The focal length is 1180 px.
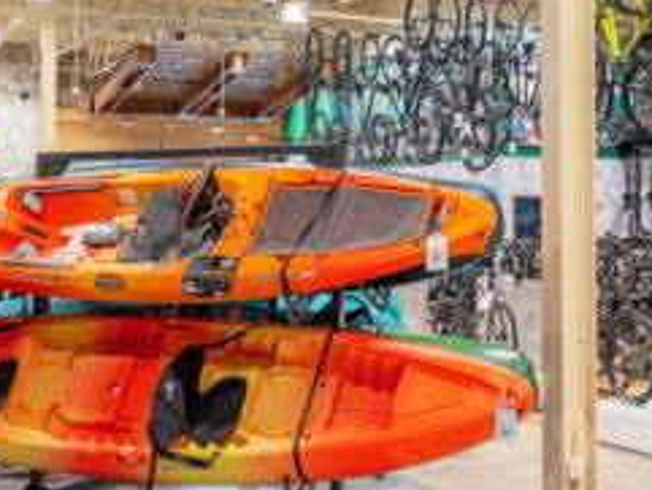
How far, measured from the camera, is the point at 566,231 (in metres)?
4.95

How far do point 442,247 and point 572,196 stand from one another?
0.61 meters

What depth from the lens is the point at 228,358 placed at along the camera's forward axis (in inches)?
209

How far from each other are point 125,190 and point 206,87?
13.7m

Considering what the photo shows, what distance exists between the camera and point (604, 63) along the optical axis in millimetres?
8575

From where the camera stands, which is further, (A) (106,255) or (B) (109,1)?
(B) (109,1)

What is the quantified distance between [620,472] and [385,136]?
6.23m

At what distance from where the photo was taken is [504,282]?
35.7 ft

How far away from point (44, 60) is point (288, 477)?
14337 mm

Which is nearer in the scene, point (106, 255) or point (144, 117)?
point (106, 255)

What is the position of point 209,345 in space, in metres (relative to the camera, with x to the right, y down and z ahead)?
(-0.50, 0.44, 5.35)

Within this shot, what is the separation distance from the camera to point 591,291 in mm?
5005

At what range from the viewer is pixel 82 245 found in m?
5.94

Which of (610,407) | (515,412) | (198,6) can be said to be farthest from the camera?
(198,6)

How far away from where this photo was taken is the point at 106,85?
2019cm

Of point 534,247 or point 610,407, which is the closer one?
point 610,407

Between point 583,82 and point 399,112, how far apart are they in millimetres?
7059

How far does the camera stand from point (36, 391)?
222 inches

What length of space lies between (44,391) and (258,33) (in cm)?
1615

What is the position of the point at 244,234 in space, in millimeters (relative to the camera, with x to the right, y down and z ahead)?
(-342, -50, 5145)

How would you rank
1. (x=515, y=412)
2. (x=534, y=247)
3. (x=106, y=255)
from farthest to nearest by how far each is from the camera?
(x=534, y=247) → (x=106, y=255) → (x=515, y=412)

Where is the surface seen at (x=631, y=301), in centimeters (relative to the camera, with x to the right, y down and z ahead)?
(234, 44, 884)

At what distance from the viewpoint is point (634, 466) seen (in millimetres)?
6830
